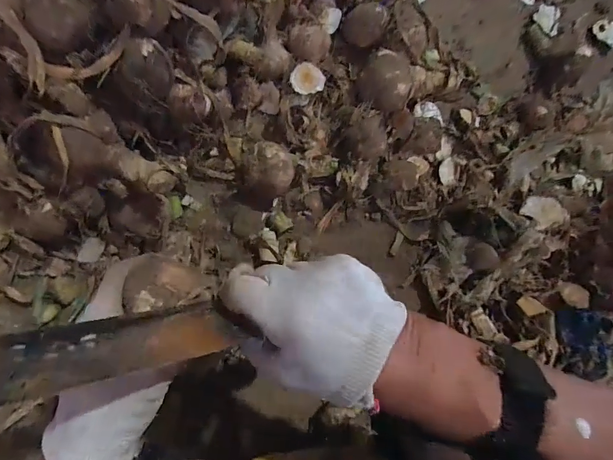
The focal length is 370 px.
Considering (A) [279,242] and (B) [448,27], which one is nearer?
(A) [279,242]

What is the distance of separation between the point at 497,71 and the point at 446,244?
24.9 centimetres

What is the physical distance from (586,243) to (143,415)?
0.502 meters

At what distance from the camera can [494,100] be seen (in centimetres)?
50.5

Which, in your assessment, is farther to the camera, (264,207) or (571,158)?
(571,158)

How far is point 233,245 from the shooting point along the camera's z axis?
1.411 ft

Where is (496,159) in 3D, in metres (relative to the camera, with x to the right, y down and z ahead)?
(0.244, -0.091, 0.494)

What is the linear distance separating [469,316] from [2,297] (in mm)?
536

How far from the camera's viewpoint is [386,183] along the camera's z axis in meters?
0.462

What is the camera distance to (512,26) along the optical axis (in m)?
0.518

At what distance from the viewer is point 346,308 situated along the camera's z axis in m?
0.192

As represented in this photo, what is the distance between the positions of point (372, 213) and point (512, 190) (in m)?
0.168

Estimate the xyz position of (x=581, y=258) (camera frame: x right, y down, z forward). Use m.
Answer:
(0.321, 0.033, 0.456)

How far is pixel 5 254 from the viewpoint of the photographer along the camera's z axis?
0.386m

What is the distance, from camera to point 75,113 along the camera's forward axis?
0.991 ft

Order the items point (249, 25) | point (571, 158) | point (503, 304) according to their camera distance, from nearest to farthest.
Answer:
point (249, 25) < point (503, 304) < point (571, 158)

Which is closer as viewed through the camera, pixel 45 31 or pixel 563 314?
pixel 45 31

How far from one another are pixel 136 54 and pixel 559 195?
0.489m

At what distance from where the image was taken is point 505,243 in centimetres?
43.6

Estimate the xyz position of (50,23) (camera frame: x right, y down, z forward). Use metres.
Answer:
(-0.201, -0.162, 0.275)

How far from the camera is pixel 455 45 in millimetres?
507

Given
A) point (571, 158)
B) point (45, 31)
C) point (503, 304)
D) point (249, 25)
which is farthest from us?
point (571, 158)

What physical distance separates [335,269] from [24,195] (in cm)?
33.2
